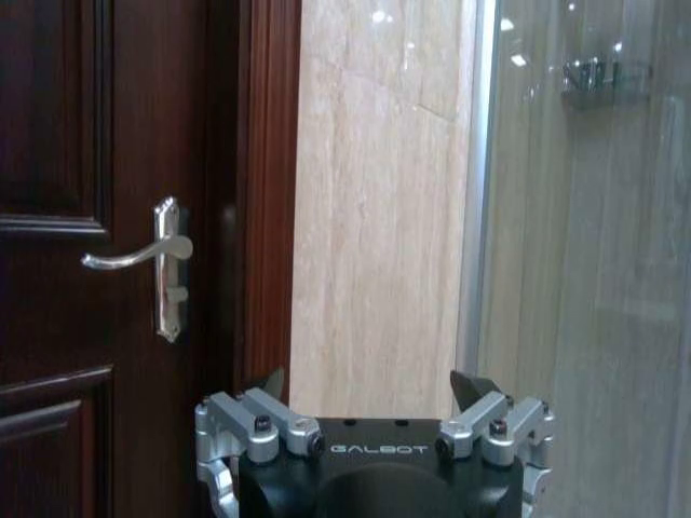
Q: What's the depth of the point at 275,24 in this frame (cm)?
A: 41.7 cm from the camera.
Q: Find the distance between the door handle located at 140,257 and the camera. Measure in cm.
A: Roughly 39.2 cm from the viewpoint.
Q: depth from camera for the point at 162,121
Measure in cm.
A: The depth is 43.5 cm.
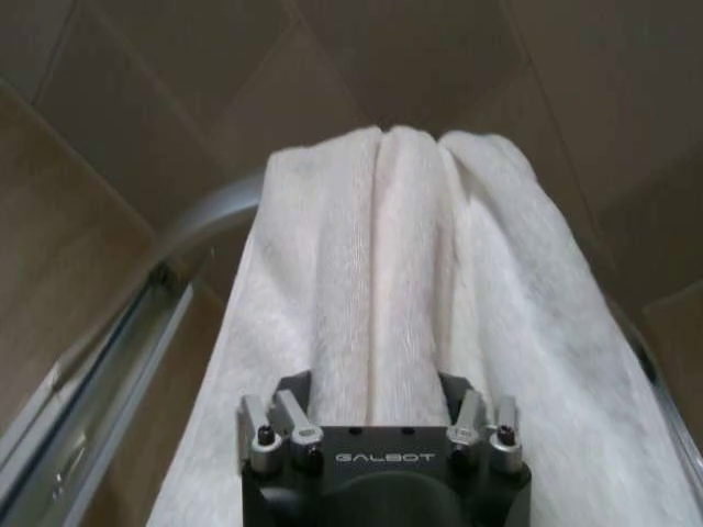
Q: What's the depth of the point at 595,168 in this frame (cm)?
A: 71.8 cm from the camera.
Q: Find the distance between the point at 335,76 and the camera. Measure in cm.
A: Roughly 69.0 cm from the viewpoint.
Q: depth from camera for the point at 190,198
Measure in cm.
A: The depth is 85.6 cm.
